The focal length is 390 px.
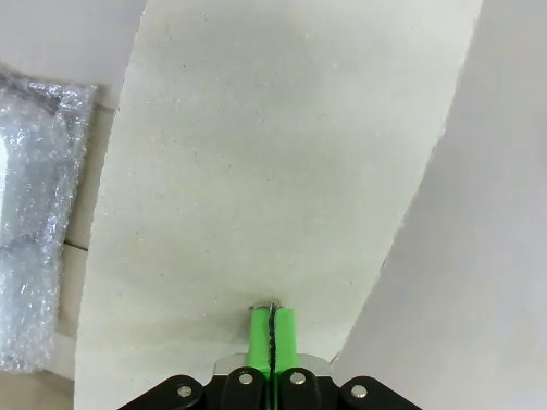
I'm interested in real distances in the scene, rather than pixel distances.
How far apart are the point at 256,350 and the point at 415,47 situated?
0.346 ft

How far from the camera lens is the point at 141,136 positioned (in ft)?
0.365

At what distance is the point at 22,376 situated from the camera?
0.248m

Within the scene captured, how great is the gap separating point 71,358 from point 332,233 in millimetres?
246

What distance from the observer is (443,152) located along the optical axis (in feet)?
0.752

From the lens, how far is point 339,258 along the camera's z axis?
129mm

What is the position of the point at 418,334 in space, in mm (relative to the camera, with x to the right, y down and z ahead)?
(107, 93, 267)

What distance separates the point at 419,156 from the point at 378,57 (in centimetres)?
3.3

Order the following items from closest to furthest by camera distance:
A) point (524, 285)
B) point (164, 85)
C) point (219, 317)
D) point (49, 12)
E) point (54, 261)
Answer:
point (164, 85) → point (219, 317) → point (49, 12) → point (54, 261) → point (524, 285)

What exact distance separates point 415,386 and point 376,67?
0.268 metres

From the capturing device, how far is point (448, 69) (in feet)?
0.363

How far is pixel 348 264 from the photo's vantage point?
0.428 feet

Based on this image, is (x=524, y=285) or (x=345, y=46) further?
(x=524, y=285)

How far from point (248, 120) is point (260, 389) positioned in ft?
0.246

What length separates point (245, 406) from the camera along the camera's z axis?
0.089 m

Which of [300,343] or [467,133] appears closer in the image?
[300,343]

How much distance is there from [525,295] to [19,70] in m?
0.395

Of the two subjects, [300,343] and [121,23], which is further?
[121,23]

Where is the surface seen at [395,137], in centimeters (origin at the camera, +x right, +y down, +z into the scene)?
(3.7, -2.1, 11.7)

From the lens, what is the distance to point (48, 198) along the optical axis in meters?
0.208

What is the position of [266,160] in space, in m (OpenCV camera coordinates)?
(-0.002, -0.013, 0.117)

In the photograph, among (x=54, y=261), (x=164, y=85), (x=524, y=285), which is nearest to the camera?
(x=164, y=85)

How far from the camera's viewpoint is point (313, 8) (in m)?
0.103
